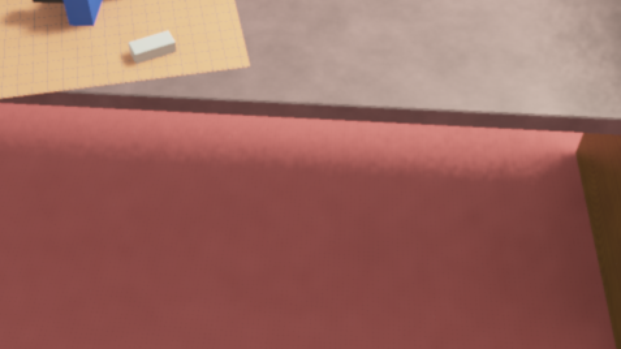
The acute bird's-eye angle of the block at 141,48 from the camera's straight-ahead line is 61 degrees.
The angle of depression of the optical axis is 48 degrees.
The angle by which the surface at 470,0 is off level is 0 degrees.
